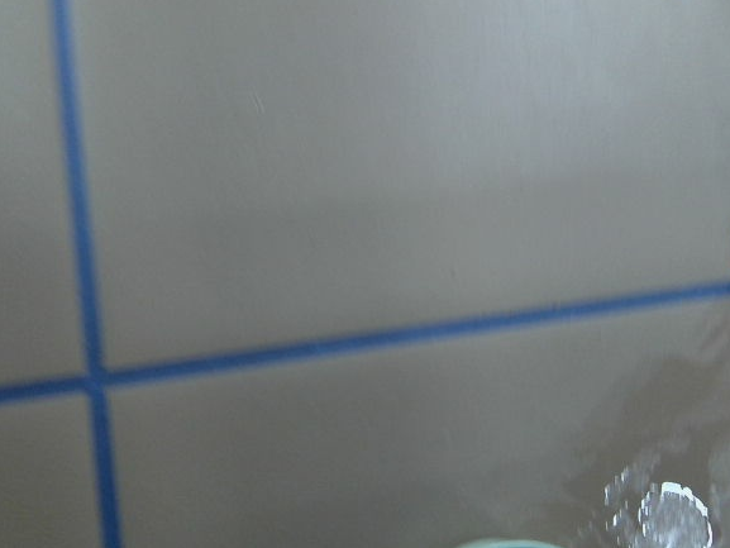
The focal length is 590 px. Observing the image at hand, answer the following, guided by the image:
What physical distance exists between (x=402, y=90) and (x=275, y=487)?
0.244 m

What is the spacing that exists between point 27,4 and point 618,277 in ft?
1.263

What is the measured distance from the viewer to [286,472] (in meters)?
0.321

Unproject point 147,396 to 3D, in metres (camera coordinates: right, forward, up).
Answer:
(-0.116, 0.318, -0.066)

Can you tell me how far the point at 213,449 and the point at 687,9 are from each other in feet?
1.370

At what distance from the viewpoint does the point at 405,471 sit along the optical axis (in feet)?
1.081

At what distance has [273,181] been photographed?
0.343 metres

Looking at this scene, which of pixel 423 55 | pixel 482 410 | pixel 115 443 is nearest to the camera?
pixel 115 443

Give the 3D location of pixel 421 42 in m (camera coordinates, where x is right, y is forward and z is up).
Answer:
(0.036, 0.368, 0.145)

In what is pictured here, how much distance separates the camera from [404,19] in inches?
14.53

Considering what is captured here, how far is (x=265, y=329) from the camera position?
13.03 inches

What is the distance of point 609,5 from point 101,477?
0.423m

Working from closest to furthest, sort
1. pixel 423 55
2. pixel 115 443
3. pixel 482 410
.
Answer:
pixel 115 443
pixel 482 410
pixel 423 55

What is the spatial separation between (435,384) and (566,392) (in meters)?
0.080

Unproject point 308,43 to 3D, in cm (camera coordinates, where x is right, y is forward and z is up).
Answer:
(-3.5, 35.8, 14.0)

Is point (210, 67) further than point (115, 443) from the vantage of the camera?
Yes

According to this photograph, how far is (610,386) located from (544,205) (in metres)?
0.117

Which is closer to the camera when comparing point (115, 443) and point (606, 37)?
point (115, 443)

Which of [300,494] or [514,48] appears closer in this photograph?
[300,494]

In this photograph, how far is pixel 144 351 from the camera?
0.321 metres

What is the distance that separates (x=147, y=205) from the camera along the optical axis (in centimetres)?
33.2

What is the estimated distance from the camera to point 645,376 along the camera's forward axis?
1.169ft

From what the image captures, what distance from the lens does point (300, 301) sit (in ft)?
1.102
